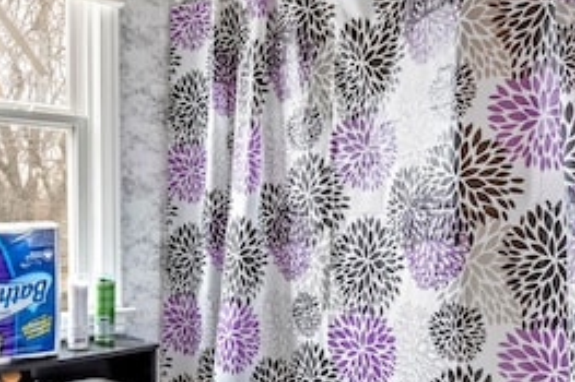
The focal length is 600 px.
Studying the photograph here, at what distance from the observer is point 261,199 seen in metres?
1.77

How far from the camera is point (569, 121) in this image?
1197mm

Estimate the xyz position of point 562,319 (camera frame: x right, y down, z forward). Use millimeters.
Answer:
(535, 257, 1211)

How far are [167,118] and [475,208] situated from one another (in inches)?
46.8

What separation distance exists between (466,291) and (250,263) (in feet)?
2.17

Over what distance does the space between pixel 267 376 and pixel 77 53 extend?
1.20 m

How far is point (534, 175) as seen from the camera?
49.8 inches

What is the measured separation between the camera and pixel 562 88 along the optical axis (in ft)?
3.99

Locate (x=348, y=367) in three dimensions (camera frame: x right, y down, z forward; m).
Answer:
(0.15, 0.46, 1.54)

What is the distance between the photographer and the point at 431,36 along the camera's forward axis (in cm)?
144

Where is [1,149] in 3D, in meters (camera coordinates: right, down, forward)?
(-0.87, -0.12, 1.77)

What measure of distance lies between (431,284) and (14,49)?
4.57 feet

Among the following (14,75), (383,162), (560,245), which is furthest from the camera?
(14,75)

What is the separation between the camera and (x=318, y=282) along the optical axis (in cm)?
163

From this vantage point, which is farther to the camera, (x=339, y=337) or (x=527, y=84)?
(x=339, y=337)

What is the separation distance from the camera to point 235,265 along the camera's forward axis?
1.78m

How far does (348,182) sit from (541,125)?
1.59 ft

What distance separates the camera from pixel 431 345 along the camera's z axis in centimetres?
137

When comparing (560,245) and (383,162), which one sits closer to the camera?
(560,245)

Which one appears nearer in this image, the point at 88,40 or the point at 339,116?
the point at 339,116

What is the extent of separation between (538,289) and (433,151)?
37 centimetres

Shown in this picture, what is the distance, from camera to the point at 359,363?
152cm

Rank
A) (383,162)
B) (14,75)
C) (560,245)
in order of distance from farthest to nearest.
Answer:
1. (14,75)
2. (383,162)
3. (560,245)
